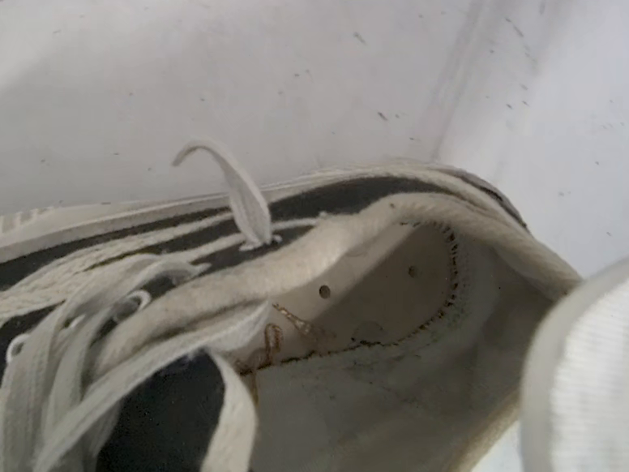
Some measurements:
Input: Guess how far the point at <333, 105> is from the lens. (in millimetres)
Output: 216 mm
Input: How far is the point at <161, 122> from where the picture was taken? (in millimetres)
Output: 184 mm
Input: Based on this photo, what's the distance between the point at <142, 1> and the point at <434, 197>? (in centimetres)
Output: 11.9 cm
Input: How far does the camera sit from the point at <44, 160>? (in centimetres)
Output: 16.5 cm
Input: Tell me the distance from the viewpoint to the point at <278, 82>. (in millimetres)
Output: 205 mm
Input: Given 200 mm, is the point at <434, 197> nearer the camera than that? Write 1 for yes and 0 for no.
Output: 1
